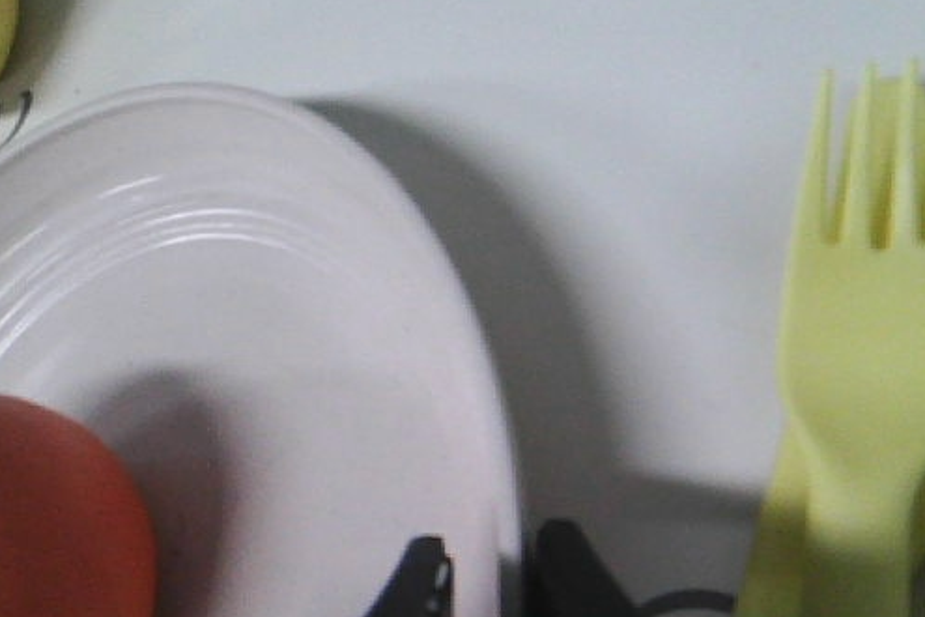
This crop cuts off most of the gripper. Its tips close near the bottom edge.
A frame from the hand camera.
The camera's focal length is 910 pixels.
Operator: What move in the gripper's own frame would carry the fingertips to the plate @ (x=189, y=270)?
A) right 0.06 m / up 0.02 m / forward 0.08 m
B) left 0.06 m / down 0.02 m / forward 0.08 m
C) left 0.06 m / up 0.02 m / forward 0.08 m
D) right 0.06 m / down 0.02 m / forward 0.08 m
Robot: C) left 0.06 m / up 0.02 m / forward 0.08 m
